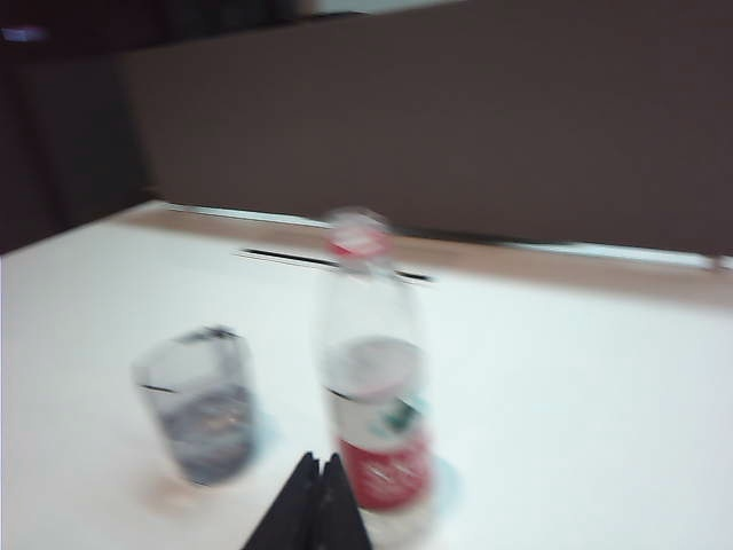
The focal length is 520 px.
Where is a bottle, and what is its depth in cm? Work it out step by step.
Location: (372, 375)
Edge pixels: (323, 379), (422, 372)
Apparent size = √((422 - 323)² + (379 - 372)²) = 99 px
Real size ≈ 5.8 cm
Distance from the camera = focal length · real size / apparent size = 520 · 5.8 / 99 = 30.5 cm
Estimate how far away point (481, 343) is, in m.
0.547
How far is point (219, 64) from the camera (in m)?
0.893
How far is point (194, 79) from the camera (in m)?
0.946
